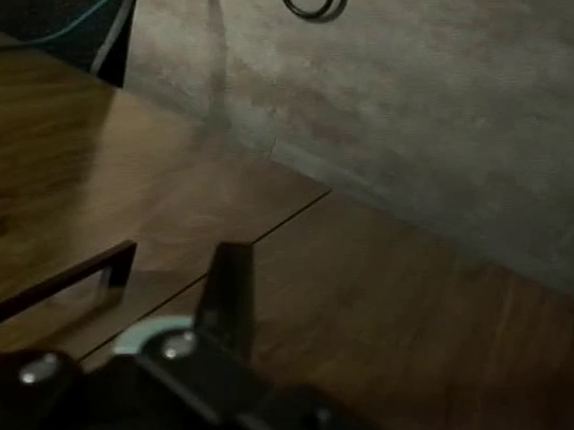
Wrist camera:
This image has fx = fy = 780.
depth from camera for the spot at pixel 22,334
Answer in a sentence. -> It's about 60 centimeters away.
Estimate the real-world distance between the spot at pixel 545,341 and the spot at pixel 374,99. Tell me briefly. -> Somewhere around 46 centimeters.
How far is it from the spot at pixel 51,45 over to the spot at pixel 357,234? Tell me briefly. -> ~70 centimeters
